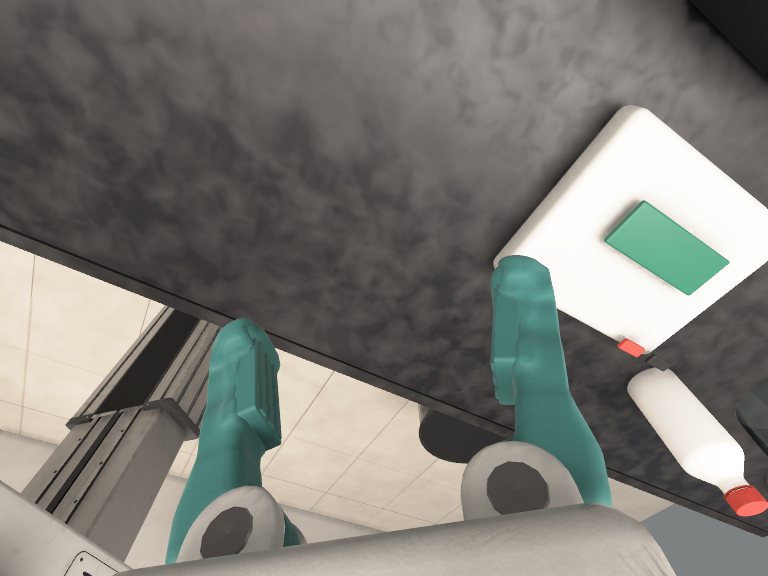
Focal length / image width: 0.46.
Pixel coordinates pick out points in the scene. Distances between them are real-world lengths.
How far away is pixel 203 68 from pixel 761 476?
1.318 metres

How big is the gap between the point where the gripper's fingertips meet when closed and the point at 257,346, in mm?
39

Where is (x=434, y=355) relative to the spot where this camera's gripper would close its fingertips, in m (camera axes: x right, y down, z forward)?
(0.087, 0.105, 0.504)

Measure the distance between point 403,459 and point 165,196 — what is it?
223.2 centimetres

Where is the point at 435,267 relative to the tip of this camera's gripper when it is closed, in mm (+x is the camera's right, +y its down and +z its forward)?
(76, -38, 411)

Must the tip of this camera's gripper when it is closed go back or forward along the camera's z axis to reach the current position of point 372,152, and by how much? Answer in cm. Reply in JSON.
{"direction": "forward", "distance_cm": 32.3}

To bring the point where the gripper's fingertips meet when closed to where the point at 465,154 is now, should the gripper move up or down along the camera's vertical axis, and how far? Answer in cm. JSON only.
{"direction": "up", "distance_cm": 17.0}

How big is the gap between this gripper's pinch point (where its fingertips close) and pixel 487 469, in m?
0.067

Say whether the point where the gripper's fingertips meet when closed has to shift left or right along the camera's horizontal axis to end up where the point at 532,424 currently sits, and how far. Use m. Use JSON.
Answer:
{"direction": "right", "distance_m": 0.029}

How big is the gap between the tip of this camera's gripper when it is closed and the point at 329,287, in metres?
0.434

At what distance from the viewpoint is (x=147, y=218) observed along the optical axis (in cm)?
48.7

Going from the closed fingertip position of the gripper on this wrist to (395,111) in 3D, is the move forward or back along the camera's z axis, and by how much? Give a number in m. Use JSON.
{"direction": "forward", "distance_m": 0.299}

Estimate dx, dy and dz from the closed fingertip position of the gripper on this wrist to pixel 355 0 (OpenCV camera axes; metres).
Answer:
(-0.026, -0.293, 0.244)

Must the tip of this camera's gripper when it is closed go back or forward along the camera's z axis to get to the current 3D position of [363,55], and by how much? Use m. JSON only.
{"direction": "forward", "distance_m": 0.269}

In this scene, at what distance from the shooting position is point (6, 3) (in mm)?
364

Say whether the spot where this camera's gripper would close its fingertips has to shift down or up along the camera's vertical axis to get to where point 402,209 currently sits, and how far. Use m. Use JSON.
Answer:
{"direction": "up", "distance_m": 0.111}

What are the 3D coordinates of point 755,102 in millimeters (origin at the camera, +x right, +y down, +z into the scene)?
(422, -211, 422)

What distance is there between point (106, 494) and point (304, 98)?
623 mm

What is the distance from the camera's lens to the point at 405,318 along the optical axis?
58.3cm

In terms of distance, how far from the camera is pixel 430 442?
58.06 inches
